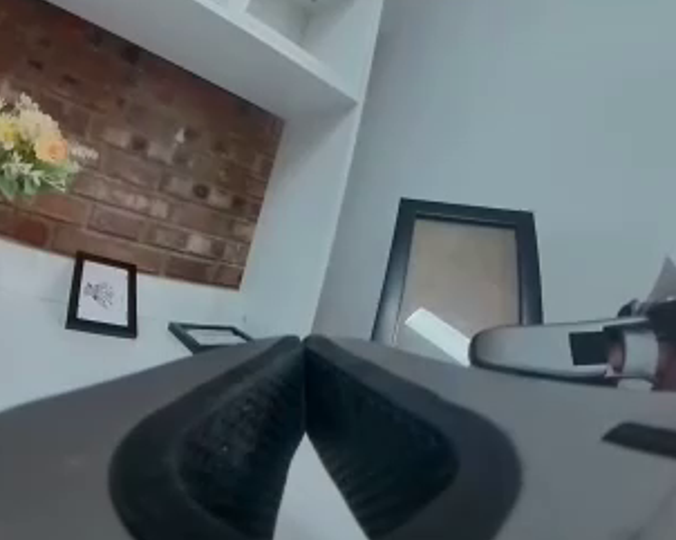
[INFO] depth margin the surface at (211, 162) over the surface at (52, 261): 9.7 inches
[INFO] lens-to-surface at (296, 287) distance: 24.6 inches
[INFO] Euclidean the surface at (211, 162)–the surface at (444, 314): 25.8 inches
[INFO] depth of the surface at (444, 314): 9.3 inches
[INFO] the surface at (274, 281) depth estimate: 26.6 inches
